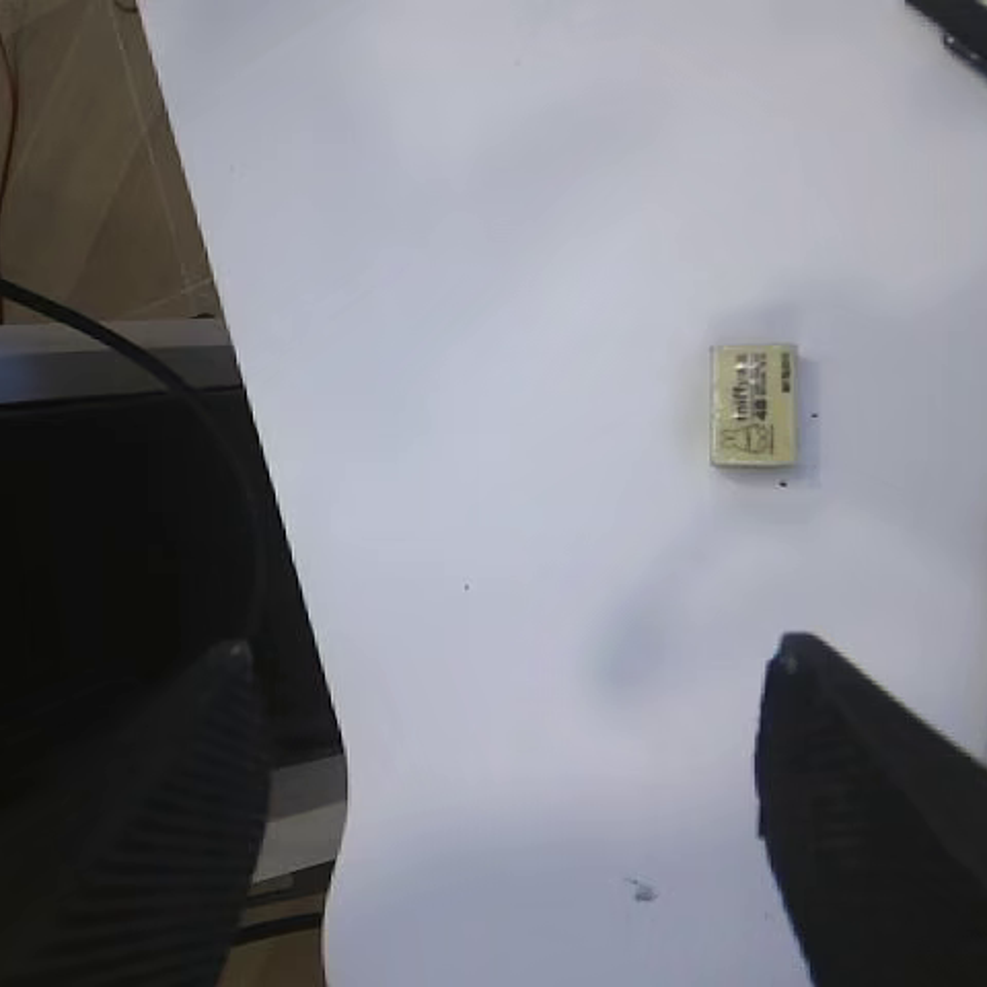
The picture puts the eraser located at [755, 406] at a depth of 262 mm.
For the fingers to line up with the eraser located at [755, 406], the hand should shift 68 mm right.
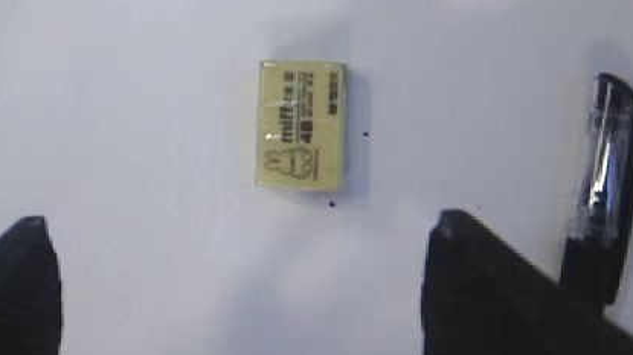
The picture puts the pale yellow eraser located at [304, 128] at a depth of 186 mm.
For the fingers to line up with the pale yellow eraser located at [304, 128], the hand should shift 18 mm right.
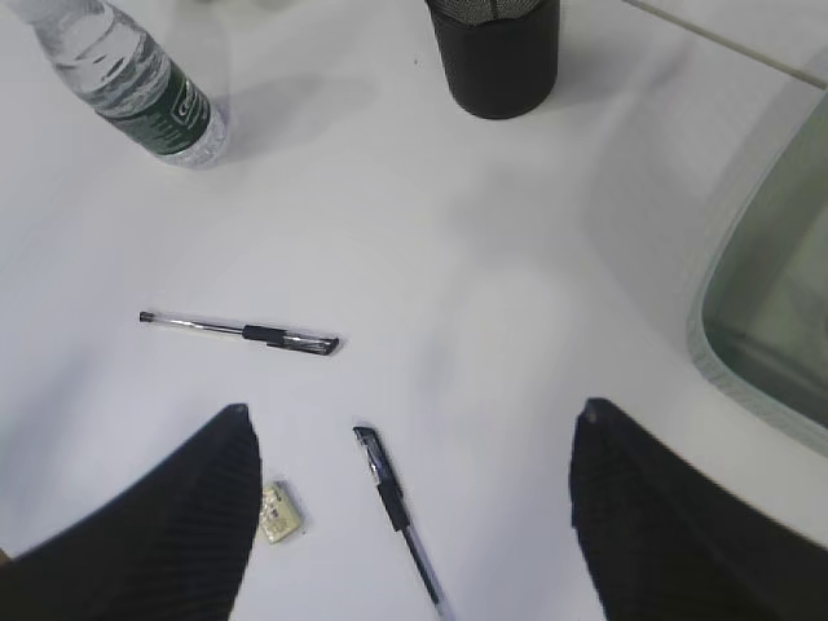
The picture puts the eraser located at [277, 510] at a depth of 400 mm.
For the fingers to line up with the pen located at [395, 505], the hand should shift 7 mm left.
